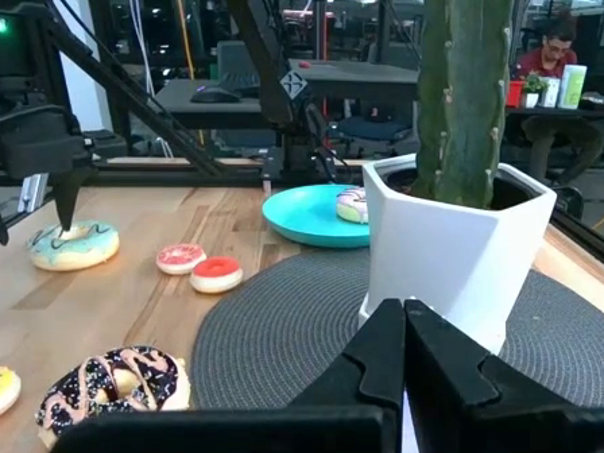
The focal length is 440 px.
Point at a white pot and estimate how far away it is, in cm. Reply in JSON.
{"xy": [452, 252], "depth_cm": 29.5}
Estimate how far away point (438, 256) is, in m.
0.30
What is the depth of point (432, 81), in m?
0.28
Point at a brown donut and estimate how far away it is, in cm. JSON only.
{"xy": [128, 380], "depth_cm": 27.8}
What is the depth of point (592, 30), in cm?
305.3
